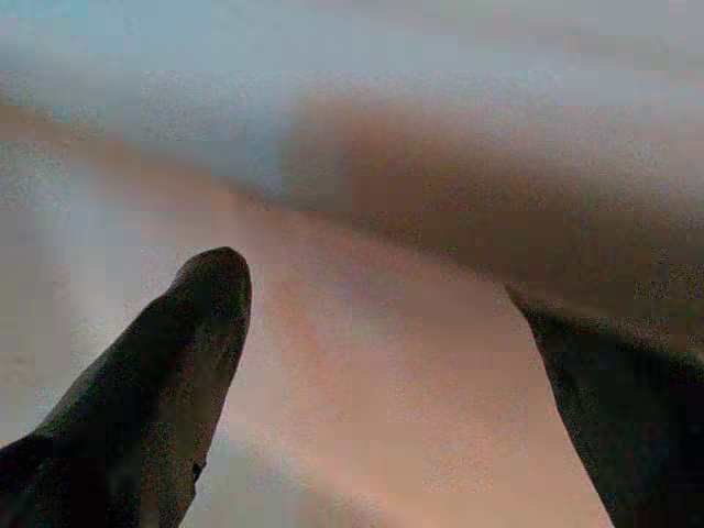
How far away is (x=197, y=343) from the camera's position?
6.8 centimetres

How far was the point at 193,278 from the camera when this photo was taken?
8.2 centimetres

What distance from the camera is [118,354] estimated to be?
2.47 inches

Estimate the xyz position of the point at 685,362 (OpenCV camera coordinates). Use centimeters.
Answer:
(4.7, 1.4, 6.2)

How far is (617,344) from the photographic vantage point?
0.222ft

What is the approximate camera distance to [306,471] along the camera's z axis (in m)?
0.169

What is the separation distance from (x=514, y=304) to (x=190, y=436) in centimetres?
5.9

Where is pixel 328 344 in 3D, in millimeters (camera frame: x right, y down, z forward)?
(-6, 24, 125)

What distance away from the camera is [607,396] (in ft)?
0.232

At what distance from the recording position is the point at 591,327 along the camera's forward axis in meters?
0.074

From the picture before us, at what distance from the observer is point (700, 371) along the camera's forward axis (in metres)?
0.061

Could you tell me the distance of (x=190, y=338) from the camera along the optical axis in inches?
2.63

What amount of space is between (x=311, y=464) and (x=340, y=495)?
0.017 meters

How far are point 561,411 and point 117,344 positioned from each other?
78 millimetres

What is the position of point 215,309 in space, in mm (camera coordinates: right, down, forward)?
(-23, 8, 75)
